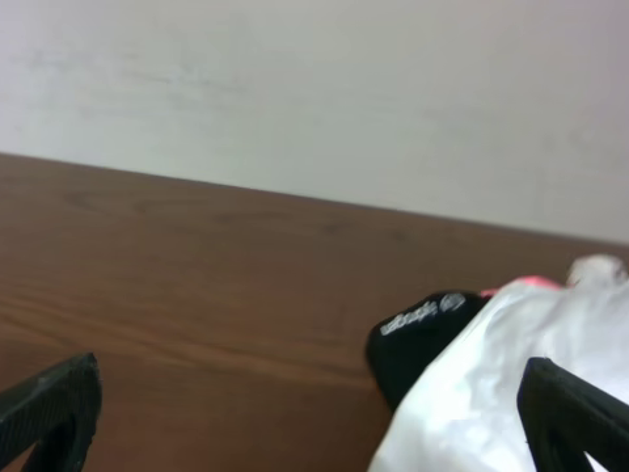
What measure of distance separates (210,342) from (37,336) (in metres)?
0.134

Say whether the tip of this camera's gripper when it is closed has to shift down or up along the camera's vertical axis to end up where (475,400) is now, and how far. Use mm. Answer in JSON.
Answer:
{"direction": "down", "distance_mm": 72}

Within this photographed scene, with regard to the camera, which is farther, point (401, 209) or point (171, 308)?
point (401, 209)

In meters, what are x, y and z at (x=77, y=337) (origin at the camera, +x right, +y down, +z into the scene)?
(-0.187, 0.080, 0.332)

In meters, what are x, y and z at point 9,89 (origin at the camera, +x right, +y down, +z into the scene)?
(-0.431, -0.207, 0.589)

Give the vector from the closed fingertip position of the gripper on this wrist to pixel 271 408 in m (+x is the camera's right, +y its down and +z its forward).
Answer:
(-0.029, 0.087, 0.205)

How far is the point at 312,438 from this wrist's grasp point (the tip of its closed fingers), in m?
0.213

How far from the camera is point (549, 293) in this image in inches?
12.29

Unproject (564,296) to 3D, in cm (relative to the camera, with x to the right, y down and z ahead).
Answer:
(17.8, 4.3, 30.3)

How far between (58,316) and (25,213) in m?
0.206

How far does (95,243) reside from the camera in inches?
17.74

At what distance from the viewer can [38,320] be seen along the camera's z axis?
34.2cm

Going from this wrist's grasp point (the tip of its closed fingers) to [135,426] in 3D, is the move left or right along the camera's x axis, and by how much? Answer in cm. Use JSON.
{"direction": "left", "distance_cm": 11.4}

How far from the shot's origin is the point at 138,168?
63.0 cm

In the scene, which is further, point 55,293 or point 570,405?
point 55,293

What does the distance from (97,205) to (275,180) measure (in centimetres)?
24.0

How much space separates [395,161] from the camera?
59.9 cm

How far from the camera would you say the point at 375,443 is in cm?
28.5

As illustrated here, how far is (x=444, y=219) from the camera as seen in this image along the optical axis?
2.041 feet

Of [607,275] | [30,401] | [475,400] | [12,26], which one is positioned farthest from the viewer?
[12,26]

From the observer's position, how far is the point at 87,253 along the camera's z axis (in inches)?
17.01

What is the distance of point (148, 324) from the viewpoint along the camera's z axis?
35.6cm

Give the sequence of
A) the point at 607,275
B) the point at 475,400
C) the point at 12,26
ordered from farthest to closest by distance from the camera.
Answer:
the point at 12,26 > the point at 607,275 > the point at 475,400

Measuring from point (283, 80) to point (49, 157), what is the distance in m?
0.378

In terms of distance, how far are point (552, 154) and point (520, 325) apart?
38.5cm

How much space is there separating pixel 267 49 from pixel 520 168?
379mm

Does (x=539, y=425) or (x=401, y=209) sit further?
(x=401, y=209)
